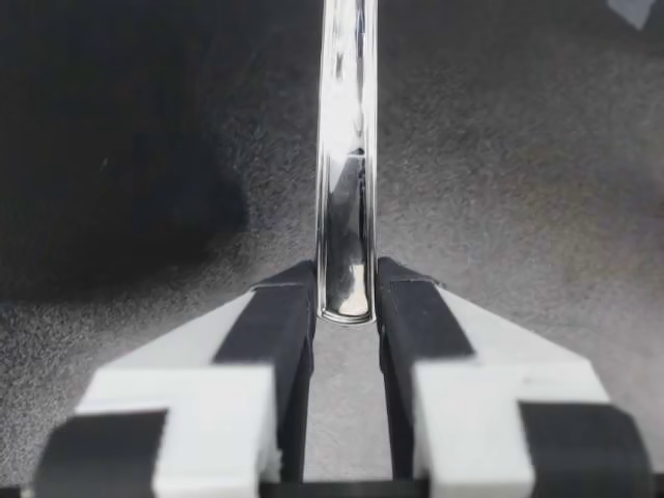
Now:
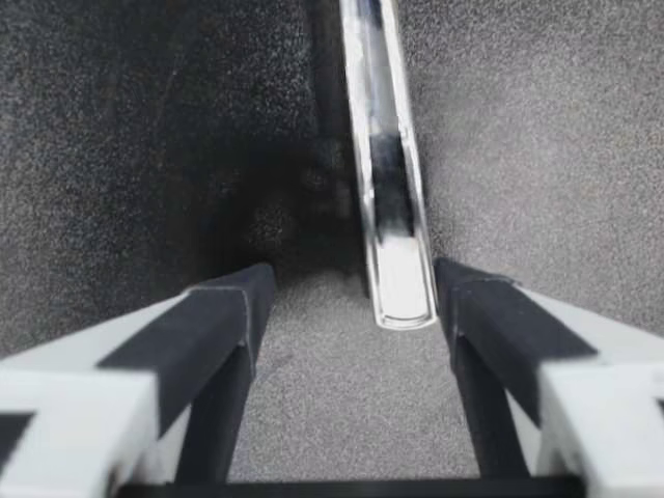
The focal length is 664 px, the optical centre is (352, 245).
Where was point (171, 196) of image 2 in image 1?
[237, 142]
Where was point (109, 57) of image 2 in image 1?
[215, 34]
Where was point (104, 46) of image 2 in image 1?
[213, 26]
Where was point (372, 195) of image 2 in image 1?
[377, 166]
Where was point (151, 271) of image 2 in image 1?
[210, 199]
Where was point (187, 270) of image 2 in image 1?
[237, 202]
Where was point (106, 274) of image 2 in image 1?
[176, 196]
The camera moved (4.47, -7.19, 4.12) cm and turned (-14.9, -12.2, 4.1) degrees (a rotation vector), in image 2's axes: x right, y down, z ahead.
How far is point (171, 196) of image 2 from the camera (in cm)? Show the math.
In image 1: (237, 142)
Lens distortion: small
With the camera's turn undone = (237, 142) rotated by (14.9, 12.2, -4.1) degrees = (363, -40)
Shift in y = -40 − 196 = -236 px
Pixels from centre = -40 − 245 = -285 px
Depth = (focal length × move down − pixels from centre × move ahead) / shift = (664 × (-7.19) − (-285) × 4.12) / (-236) = (-4774.16 − (-1174.2)) / (-236) = -3599.96 / (-236) = 15.3 cm
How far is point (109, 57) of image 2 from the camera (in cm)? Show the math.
In image 1: (215, 34)
Lens distortion: small
With the camera's turn undone = (215, 34) rotated by (14.9, 12.2, -4.1) degrees = (328, -163)
Shift in y = -163 − 57 = -220 px
Pixels from centre = -163 − 245 = -408 px
Depth = (focal length × move down − pixels from centre × move ahead) / shift = (664 × (-7.19) − (-408) × 4.12) / (-220) = (-4774.16 − (-1680.96)) / (-220) = -3093.2 / (-220) = 14.1 cm
